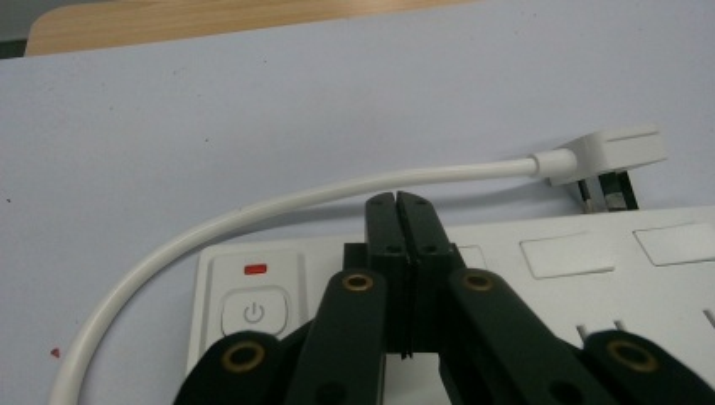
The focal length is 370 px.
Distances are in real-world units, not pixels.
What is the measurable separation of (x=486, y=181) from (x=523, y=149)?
31 mm

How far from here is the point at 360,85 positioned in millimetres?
205

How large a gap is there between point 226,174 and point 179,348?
2.95 inches

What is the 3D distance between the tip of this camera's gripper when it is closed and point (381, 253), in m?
0.04

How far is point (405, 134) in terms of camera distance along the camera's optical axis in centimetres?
18.6

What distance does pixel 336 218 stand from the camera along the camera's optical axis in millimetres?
157

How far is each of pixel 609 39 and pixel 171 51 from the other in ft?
0.93

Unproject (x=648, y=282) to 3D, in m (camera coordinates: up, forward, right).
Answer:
(-0.027, 0.121, 0.097)

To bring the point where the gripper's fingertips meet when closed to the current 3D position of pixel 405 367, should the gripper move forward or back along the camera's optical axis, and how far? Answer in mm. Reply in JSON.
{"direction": "back", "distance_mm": 28}

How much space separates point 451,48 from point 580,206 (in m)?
0.13

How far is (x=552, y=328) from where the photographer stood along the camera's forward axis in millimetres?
110

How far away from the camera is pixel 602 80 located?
0.22m

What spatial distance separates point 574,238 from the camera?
12.8 cm

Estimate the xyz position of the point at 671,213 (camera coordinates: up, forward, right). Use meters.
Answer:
(-0.004, 0.137, 0.119)

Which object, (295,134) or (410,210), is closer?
(410,210)

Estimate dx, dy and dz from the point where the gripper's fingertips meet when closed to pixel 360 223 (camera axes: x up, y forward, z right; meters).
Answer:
(-0.001, 0.042, -0.009)

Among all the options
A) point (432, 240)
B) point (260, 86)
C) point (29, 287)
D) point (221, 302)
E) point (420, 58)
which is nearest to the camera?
point (432, 240)

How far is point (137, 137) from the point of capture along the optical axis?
17.3 cm

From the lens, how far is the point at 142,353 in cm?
12.1

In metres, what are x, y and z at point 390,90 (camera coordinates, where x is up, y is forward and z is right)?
(0.063, 0.204, 0.018)

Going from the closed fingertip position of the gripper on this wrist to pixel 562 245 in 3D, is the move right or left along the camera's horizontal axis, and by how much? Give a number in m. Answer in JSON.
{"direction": "right", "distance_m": 0.061}

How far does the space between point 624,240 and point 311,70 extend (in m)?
0.17

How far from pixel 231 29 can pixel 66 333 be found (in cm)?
21.9

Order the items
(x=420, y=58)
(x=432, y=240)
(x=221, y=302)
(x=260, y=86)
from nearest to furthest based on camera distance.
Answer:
(x=432, y=240)
(x=221, y=302)
(x=260, y=86)
(x=420, y=58)

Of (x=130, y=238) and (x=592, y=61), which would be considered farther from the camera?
(x=592, y=61)

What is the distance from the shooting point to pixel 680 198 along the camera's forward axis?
174 millimetres

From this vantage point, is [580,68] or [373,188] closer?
[373,188]
